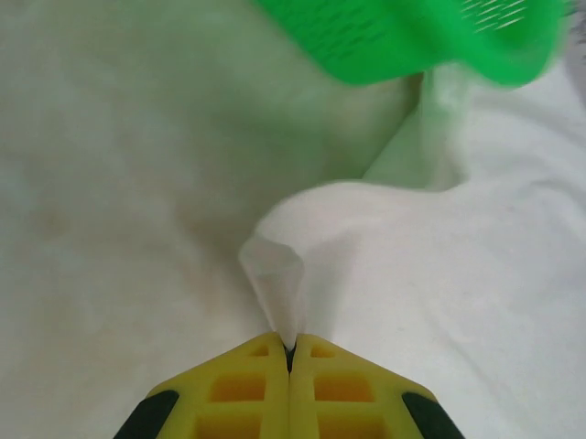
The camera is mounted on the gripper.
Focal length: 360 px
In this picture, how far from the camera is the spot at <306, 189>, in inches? ~7.9 in
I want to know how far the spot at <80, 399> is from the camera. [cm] ~13.3 cm
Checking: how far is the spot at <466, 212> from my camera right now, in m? ~0.277 m
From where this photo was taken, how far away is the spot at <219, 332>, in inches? ~6.5 in
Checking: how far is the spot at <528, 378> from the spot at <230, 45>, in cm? ~35.0 cm
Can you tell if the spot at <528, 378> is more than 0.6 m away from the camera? no
